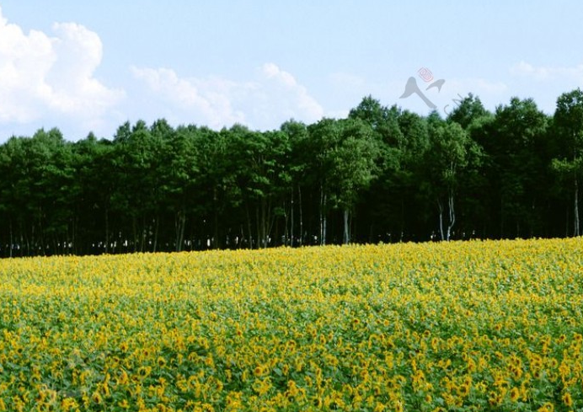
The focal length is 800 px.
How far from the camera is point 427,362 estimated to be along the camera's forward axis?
16.7 ft

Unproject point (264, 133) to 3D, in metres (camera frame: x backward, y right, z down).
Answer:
(-5.42, -0.18, -0.49)

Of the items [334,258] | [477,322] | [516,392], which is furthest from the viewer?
[334,258]

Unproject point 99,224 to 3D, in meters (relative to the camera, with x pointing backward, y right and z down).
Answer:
(-6.83, -1.65, 0.16)

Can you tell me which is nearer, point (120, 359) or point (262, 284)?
point (120, 359)

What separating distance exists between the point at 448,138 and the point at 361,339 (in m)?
1.57

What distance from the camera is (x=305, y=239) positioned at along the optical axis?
263 inches

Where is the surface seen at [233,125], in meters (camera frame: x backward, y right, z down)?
(-5.26, -0.38, -0.53)

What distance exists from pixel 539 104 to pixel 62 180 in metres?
3.60

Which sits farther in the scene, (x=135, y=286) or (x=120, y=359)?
(x=135, y=286)

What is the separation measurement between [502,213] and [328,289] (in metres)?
1.60

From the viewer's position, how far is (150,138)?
567cm

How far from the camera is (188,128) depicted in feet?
17.3

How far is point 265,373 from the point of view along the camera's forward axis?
4.95m

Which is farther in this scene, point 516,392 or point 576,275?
point 576,275

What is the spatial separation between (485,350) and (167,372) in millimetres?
2056

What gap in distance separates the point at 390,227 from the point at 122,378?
2717 mm

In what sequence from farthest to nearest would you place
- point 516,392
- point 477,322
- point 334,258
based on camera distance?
point 334,258 → point 477,322 → point 516,392

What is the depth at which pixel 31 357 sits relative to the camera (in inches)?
192

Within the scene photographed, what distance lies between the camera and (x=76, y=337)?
16.9ft

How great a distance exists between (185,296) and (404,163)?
6.27 ft

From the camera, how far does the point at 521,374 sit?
5.00 metres

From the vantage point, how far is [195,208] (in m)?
6.61
